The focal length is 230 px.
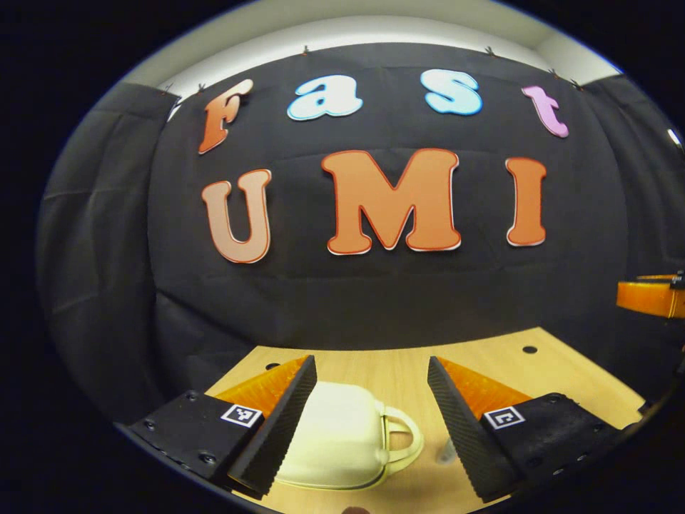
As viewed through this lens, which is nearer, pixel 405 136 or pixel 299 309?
pixel 405 136

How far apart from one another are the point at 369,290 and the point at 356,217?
25.5cm

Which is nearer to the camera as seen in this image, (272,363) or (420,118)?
(420,118)

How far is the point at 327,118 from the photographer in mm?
563

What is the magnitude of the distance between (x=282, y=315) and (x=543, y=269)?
3.105 feet

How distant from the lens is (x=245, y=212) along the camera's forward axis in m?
0.687

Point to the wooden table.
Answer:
(389, 371)

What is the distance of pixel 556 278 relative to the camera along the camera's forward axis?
21.77 inches

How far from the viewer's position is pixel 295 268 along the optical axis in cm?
71.4

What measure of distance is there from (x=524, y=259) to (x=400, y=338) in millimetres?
522

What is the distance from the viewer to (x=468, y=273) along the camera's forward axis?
613 millimetres

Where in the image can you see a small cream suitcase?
[340, 435]

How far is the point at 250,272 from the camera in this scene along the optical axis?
2.456 feet

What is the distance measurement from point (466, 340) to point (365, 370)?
1.260 feet

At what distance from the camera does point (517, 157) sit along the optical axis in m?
0.481

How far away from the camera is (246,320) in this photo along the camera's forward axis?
816 mm

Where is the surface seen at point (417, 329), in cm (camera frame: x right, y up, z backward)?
(24.9, -27.9, -70.4)

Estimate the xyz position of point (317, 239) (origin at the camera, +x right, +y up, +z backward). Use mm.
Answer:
(-74, 59, -673)
